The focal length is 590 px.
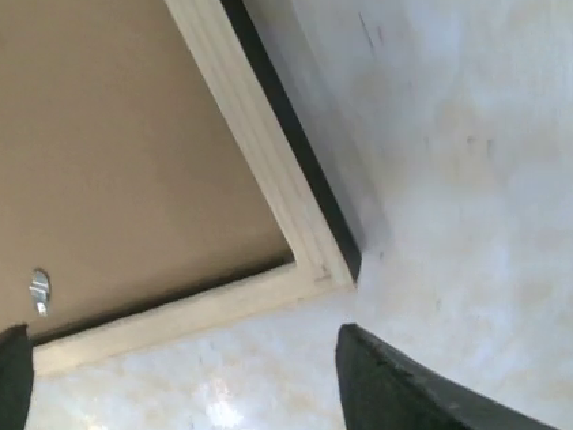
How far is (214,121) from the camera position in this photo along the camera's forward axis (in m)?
0.199

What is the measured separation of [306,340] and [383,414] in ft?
0.402

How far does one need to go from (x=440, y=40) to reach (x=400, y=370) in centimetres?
10.8

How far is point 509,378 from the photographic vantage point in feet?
0.735

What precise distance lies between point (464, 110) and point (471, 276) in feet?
0.189

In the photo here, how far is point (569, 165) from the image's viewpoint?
190mm

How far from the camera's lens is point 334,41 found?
18.6 cm

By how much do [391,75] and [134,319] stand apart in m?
0.131

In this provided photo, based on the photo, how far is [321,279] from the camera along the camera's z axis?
0.199m

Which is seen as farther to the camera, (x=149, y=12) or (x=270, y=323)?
(x=270, y=323)

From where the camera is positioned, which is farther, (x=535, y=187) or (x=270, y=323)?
(x=270, y=323)

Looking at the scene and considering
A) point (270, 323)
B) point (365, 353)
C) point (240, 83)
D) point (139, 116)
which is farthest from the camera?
point (270, 323)

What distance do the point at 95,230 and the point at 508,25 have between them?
15.7 cm

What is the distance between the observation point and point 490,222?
0.201m

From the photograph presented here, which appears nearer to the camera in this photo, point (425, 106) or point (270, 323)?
point (425, 106)

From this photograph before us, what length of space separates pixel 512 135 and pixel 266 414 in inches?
5.88

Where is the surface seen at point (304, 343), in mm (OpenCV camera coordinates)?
(6, 51, 235)

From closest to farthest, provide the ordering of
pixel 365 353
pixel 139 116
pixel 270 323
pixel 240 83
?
pixel 365 353, pixel 240 83, pixel 139 116, pixel 270 323

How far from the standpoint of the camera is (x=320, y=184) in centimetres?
19.8

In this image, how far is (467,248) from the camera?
20.6 centimetres

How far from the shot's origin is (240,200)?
0.211 meters

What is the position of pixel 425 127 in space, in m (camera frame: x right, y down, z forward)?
(0.042, -0.027, 0.192)

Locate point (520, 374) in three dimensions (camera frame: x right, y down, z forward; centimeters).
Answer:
(8.3, 5.8, 22.2)
